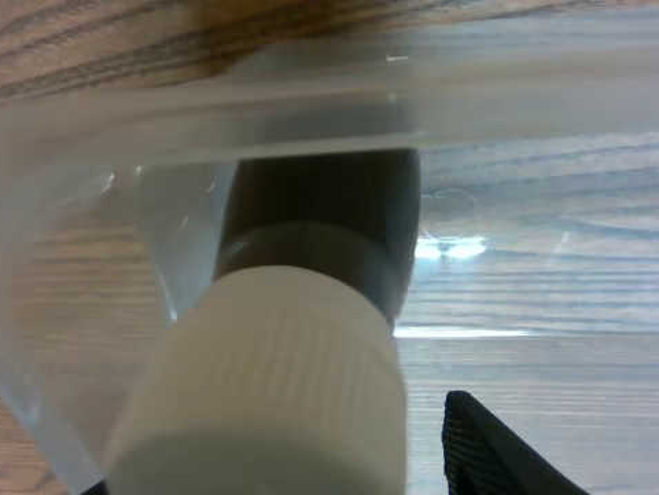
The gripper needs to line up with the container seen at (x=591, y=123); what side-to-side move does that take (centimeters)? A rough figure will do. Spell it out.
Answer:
right: seven centimetres
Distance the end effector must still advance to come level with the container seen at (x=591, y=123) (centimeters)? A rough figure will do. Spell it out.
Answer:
six centimetres
